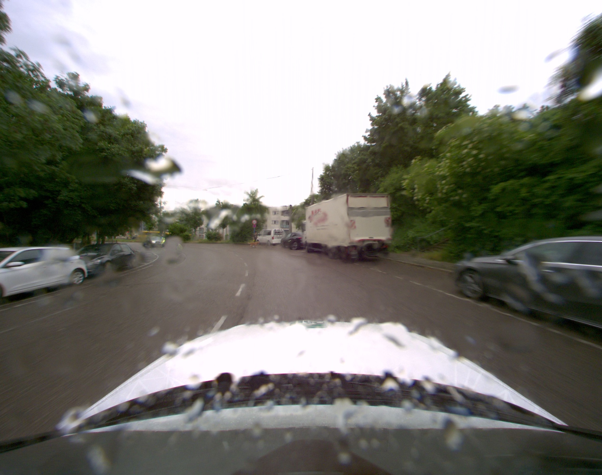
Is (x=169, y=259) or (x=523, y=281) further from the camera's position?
(x=169, y=259)

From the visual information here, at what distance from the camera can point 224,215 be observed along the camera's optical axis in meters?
37.5

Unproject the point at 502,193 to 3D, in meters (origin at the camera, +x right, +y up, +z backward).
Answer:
(7.32, 1.57, -8.37)

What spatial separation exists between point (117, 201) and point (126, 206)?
4.06 ft

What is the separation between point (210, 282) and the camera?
7.82m

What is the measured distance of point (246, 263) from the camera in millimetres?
12930

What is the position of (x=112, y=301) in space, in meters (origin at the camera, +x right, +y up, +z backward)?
(-4.87, -1.63, -5.71)

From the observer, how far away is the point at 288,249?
20.6 m

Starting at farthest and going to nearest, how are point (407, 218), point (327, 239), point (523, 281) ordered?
1. point (407, 218)
2. point (327, 239)
3. point (523, 281)

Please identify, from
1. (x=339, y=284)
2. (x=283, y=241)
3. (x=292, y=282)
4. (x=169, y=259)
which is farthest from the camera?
(x=283, y=241)

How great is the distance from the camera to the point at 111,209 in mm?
17156

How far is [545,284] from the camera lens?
361 centimetres

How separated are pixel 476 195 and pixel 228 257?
15268 millimetres

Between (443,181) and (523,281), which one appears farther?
(443,181)

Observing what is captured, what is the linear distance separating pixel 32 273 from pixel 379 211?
1292cm

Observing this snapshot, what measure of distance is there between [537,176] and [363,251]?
6.87 metres

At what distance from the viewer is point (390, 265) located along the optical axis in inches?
387

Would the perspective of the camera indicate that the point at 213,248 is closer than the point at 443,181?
No

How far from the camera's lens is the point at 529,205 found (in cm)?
795

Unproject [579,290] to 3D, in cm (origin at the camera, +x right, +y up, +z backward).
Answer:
(391, -76, -322)

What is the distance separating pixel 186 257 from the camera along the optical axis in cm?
1799

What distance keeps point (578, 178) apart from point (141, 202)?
21482mm

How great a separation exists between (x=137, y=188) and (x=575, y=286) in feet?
68.0
